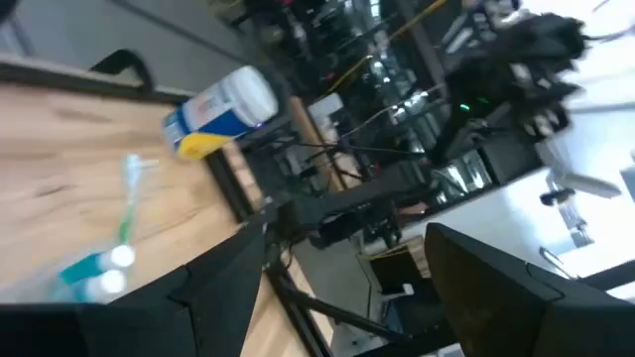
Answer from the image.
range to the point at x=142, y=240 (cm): 47
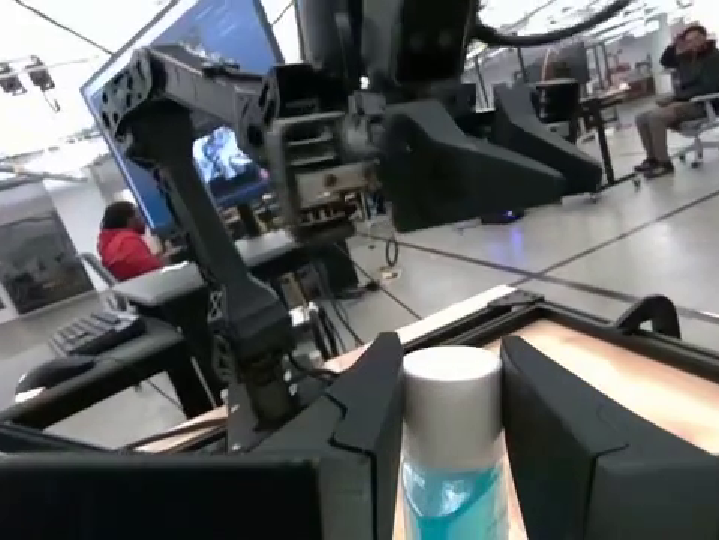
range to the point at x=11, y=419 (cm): 82
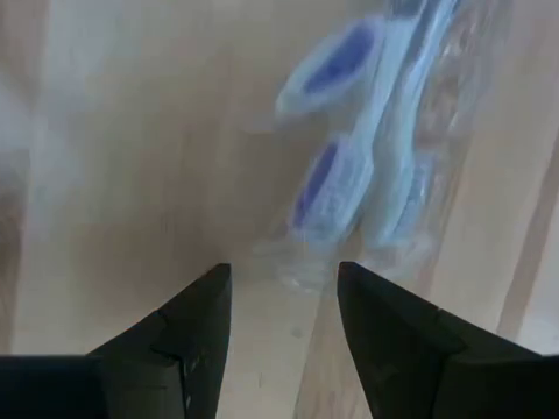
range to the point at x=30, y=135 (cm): 8
